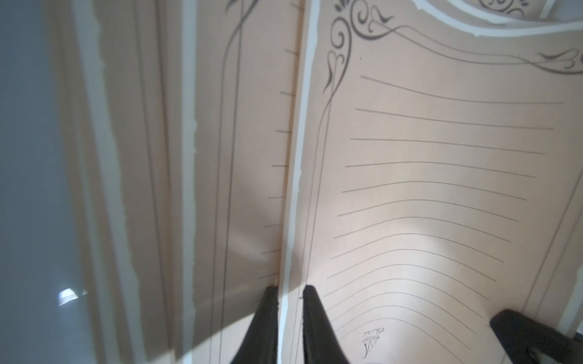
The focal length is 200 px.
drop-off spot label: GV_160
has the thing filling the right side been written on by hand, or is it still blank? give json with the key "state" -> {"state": "blank"}
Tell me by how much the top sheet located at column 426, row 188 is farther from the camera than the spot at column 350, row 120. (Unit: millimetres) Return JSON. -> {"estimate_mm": 36}
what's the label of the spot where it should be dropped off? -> GV_160
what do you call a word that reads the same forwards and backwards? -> a palindrome
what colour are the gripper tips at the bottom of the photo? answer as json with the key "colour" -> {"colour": "black"}
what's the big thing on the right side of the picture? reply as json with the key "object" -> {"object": "lined sheet of decorative paper"}
